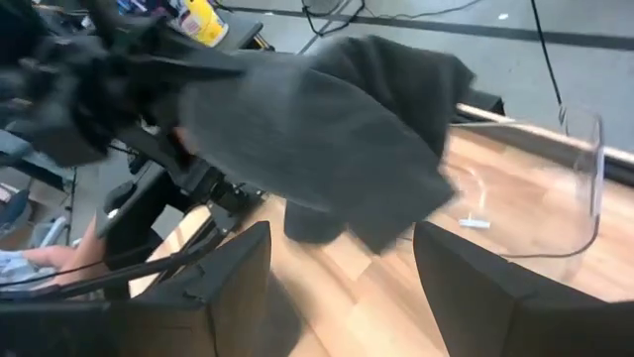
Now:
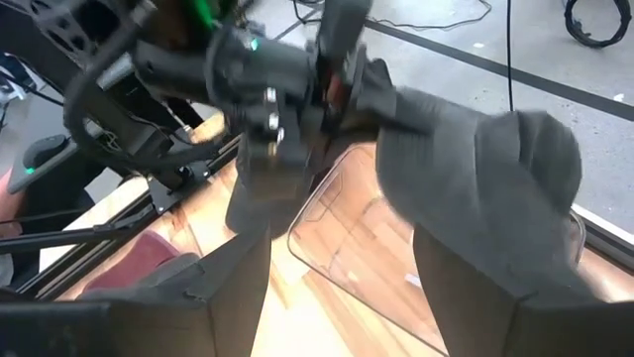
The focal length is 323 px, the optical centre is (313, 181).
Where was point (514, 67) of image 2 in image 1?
[547, 31]
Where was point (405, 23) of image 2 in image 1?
[422, 12]
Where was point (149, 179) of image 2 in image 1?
[209, 206]
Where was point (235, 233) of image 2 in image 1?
[294, 241]
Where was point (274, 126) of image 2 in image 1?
moved
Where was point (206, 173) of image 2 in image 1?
[259, 191]
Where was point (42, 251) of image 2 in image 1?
[130, 282]
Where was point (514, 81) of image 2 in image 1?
[549, 44]
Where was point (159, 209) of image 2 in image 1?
[224, 231]
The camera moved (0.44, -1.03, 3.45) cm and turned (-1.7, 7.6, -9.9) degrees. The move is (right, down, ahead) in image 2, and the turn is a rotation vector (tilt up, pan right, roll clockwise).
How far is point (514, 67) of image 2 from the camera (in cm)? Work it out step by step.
Same point in image 1: (547, 31)
Lens distortion: small
With the camera's turn undone = (547, 31) rotated by (1.7, -7.6, 9.9) degrees = (510, 69)
Shift in x = 510 - 514 = -4 px, too small to triangulate
Depth by eye: about 160.8 cm
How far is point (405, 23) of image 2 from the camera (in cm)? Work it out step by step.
Same point in image 1: (422, 12)
Lens distortion: small
With the camera's turn undone = (422, 12) rotated by (1.7, -7.6, 9.9) degrees = (405, 24)
Shift in y = 24 - 23 = 1 px, too small to triangulate
Depth by eye: about 217.7 cm
